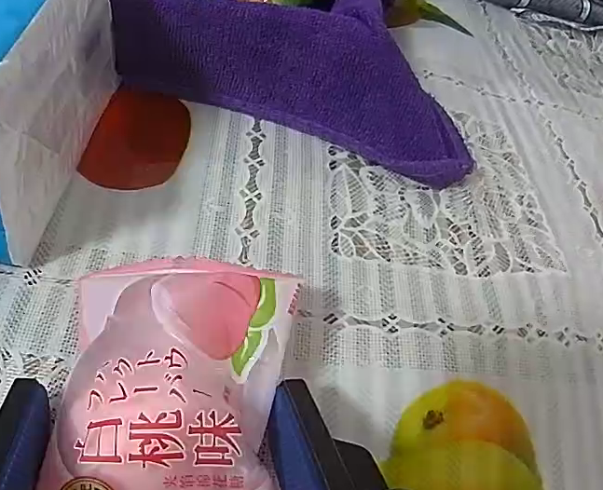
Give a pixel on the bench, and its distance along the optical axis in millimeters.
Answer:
(568, 360), 150 millimeters

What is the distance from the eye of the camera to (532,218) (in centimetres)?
18.5

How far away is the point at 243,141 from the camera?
0.183 meters

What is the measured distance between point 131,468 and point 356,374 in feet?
0.199

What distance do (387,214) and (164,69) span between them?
0.289ft

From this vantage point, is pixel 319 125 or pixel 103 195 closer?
pixel 103 195

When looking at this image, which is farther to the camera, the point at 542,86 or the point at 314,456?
the point at 542,86

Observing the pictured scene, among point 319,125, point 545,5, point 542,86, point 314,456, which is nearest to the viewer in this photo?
point 314,456

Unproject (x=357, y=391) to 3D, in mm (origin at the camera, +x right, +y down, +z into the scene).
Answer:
(14, 34, 134)

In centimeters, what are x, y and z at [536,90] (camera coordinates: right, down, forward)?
(11.1, -6.9, 24.3)

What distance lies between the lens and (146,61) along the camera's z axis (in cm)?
18.3

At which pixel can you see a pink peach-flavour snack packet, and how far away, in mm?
[172, 416], 100 mm

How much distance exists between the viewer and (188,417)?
0.329ft

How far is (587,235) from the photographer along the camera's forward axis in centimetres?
18.5

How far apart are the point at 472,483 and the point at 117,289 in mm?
94

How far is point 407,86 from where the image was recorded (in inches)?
7.05

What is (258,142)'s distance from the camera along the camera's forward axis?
0.184 meters

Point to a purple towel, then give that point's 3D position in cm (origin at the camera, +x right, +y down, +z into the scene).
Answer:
(289, 62), at (-0.2, -5.8, 17.9)

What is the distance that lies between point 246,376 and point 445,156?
4.26 inches

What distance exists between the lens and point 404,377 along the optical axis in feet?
0.454
